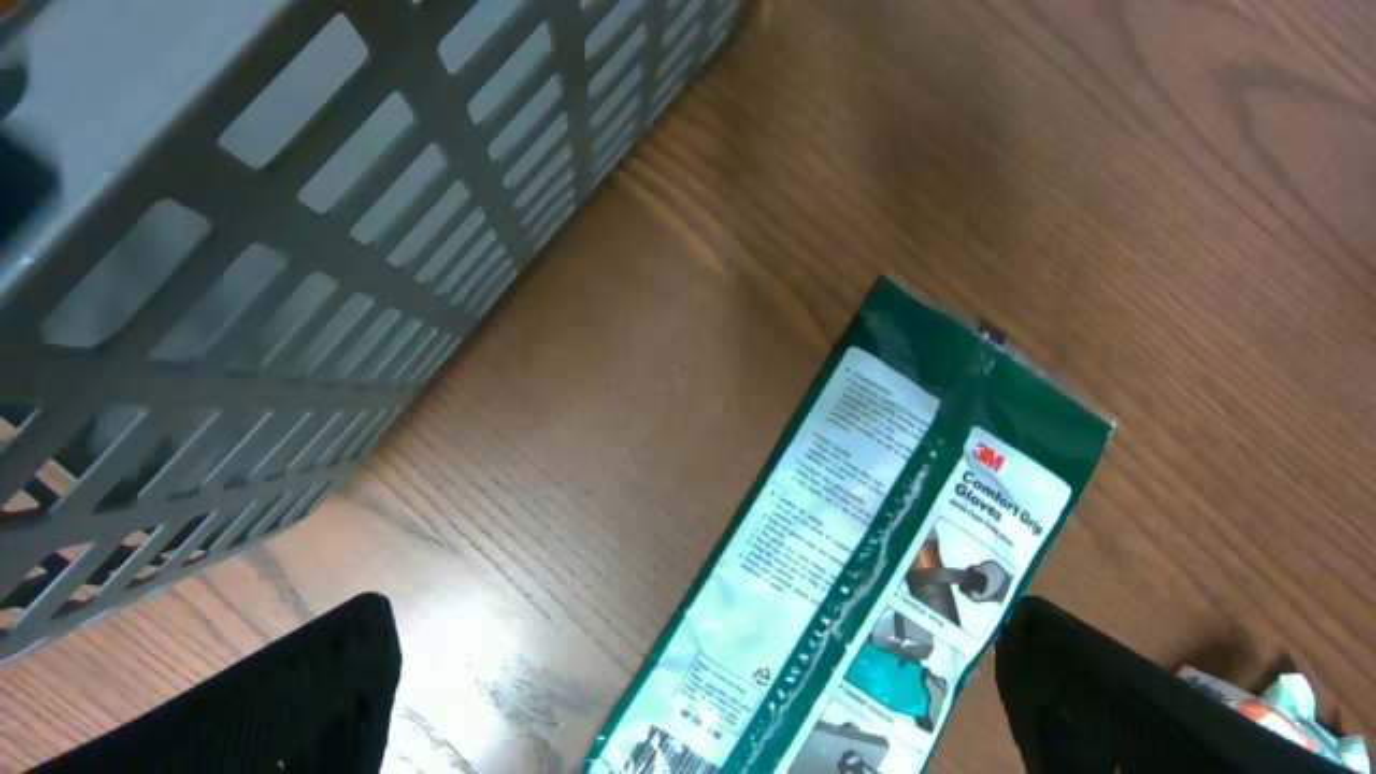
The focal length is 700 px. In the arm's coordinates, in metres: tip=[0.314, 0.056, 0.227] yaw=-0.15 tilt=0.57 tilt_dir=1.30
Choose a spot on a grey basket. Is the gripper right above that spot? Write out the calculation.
Grey basket: pixel (241, 299)
Where the gripper would land: (650, 515)
Gap right in the picture ≈ -0.081 m
Gap up in the picture ≈ 0.053 m
Picture right, in the arm's axes = (cos(yaw), sin(yaw)) = (cos(-0.15), sin(-0.15)) = (0.989, -0.149)
Picture up, in the arm's axes = (-sin(yaw), cos(yaw)) = (0.149, 0.989)
Move = gap right * picture right + gap up * picture up = -0.081 * (0.989, -0.149) + 0.053 * (0.149, 0.989) = (-0.072, 0.064) m
Goal = tip + move = (0.314, 0.056) + (-0.072, 0.064) = (0.242, 0.120) m
Length of the move = sqrt((-0.072)^2 + 0.064^2) = 0.096 m
Lined up (within 0.02 m)? 0.096 >= 0.02, so no
